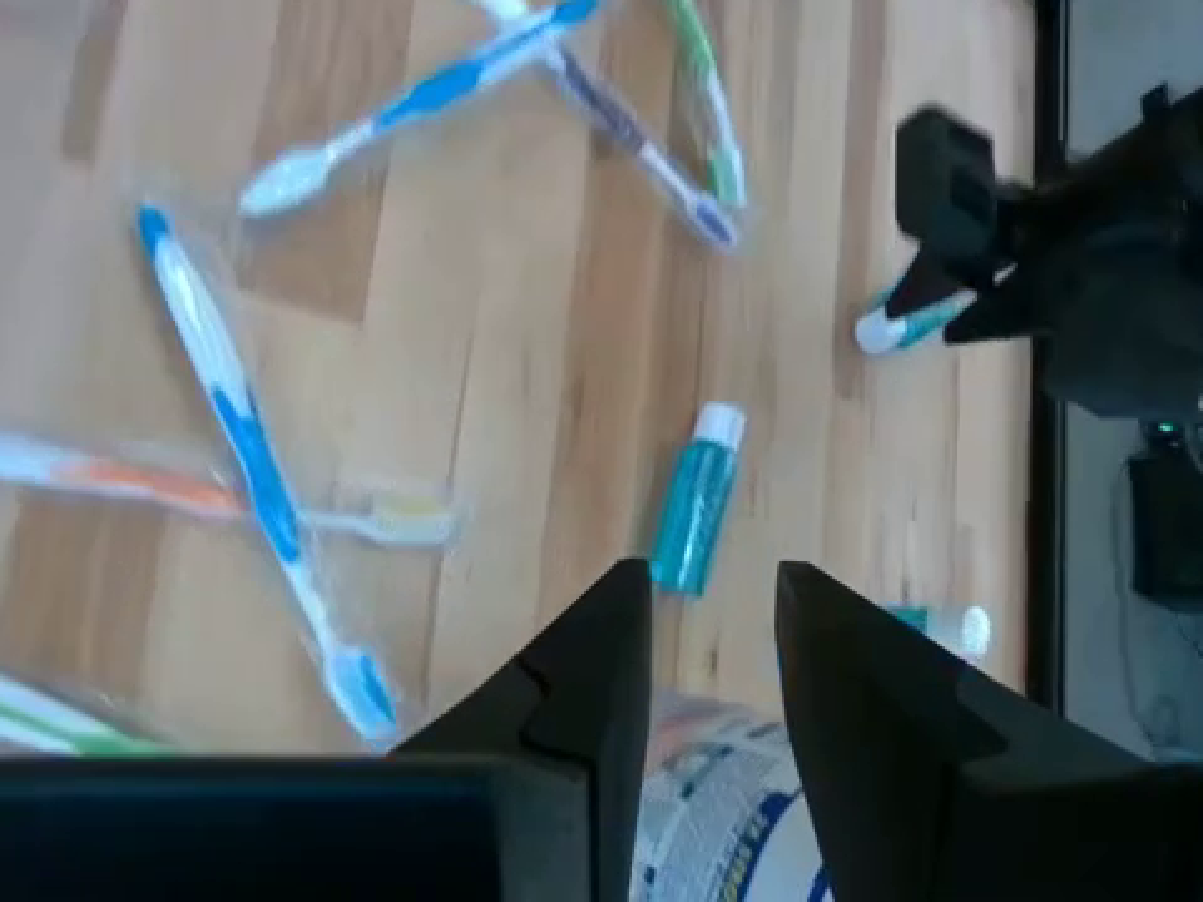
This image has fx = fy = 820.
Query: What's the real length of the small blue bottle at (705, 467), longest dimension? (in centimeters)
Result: I'd guess 8.9 centimeters.
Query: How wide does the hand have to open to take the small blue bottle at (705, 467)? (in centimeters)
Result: It measures about 3.0 centimeters.
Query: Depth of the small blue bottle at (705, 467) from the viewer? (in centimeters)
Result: 37.4 centimeters, roughly.
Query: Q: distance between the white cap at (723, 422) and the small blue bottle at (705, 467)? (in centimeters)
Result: Around 2.4 centimeters.
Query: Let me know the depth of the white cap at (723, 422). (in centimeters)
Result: Around 38.1 centimeters.
